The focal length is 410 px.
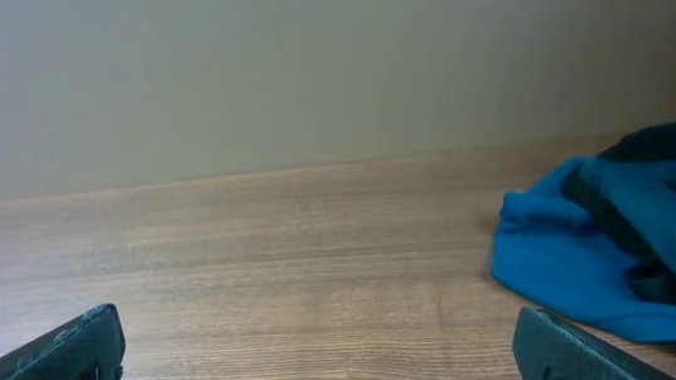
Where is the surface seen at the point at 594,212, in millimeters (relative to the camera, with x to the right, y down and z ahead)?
(242, 21, 390)

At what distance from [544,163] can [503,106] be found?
10.2 centimetres

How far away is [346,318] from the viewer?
1.131 ft

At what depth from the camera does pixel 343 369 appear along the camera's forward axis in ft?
0.990

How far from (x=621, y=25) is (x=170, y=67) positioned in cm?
60.4

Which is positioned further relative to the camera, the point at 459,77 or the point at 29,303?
the point at 459,77

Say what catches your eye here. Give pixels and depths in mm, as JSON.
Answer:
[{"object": "plain wall", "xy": [305, 53], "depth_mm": 547}]

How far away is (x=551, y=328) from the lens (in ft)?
0.275

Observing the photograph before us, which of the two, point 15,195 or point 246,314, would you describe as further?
point 15,195

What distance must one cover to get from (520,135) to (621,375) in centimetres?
59.8

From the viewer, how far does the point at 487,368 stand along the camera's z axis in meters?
0.289

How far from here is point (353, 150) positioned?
2.036 feet

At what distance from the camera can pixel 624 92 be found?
22.71 inches

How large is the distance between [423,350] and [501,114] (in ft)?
1.321

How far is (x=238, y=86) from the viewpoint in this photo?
57.0 centimetres

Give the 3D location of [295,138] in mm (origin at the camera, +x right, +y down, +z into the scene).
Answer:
(-64, -78, 610)

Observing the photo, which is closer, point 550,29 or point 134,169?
point 550,29

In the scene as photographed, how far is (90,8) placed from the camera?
0.516 metres
